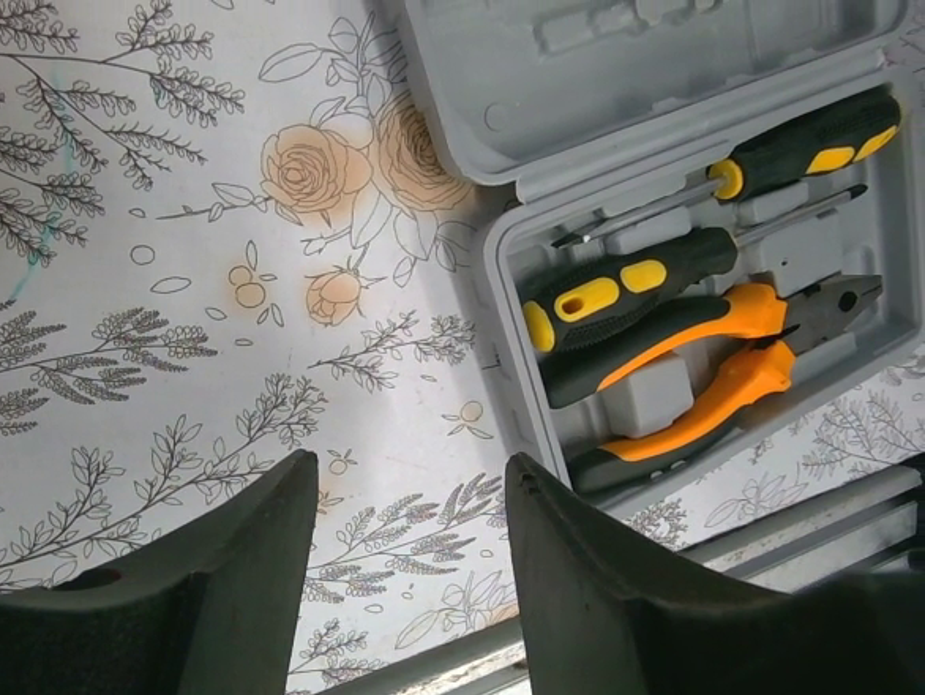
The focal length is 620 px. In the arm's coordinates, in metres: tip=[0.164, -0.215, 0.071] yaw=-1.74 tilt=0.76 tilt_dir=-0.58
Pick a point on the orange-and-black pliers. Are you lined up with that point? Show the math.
Orange-and-black pliers: pixel (756, 311)
Where the gripper would land if it went straight down: (344, 408)
Offset right in the image ≈ 0.152 m
Offset up in the image ≈ 0.030 m
Image right, in the arm's axes = (cos(yaw), sin(yaw)) = (cos(-1.74), sin(-1.74)) = (-0.168, -0.986)
Image up, in the arm's axes = (-sin(yaw), cos(yaw)) = (0.986, -0.168)
Move = offset right × image right + offset up × image up = 0.152 × (-0.168, -0.986) + 0.030 × (0.986, -0.168) = (0.004, -0.155) m
Target = tip + move = (0.164, -0.215) + (0.004, -0.155) = (0.168, -0.370) m
Length of the move = √(0.004² + (-0.155)²) = 0.155 m
Lined up (within 0.02 m)? 0.155 ≥ 0.02, so no
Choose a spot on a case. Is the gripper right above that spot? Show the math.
Case: pixel (592, 63)
Where the gripper would land if it went straight down: (344, 408)
Offset right in the image ≈ 0.085 m
Offset up in the image ≈ 0.114 m
Image right, in the arm's axes = (cos(yaw), sin(yaw)) = (cos(-1.74), sin(-1.74)) = (-0.168, -0.986)
Image up, in the arm's axes = (-sin(yaw), cos(yaw)) = (0.986, -0.168)
Move = offset right × image right + offset up × image up = 0.085 × (-0.168, -0.986) + 0.114 × (0.986, -0.168) = (0.098, -0.103) m
Target = tip + move = (0.164, -0.215) + (0.098, -0.103) = (0.262, -0.318) m
Length of the move = √(0.098² + (-0.103)²) = 0.142 m
Lined up (within 0.02 m)? 0.142 ≥ 0.02, so no
